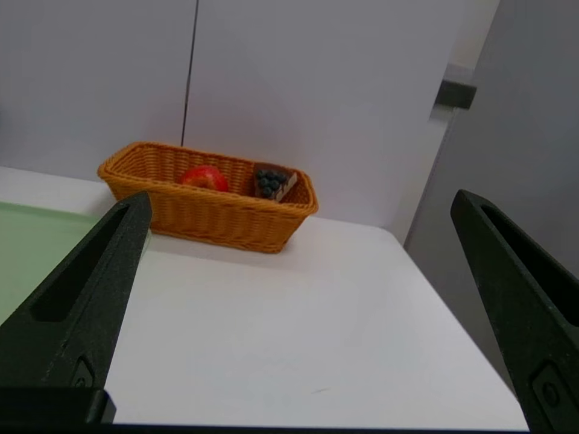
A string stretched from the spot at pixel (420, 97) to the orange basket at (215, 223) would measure 15.6 in.
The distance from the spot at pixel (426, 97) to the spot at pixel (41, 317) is 26.7 in.
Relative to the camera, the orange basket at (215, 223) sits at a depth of 20.6 in.
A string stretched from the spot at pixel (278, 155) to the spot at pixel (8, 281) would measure 17.1 in.
